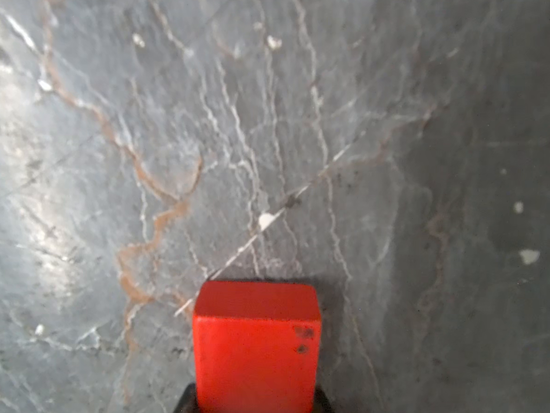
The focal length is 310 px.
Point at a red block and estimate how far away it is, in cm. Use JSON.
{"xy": [255, 322], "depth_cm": 7.1}
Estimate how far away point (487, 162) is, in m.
0.08
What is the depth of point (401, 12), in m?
0.07
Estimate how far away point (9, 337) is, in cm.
8.7
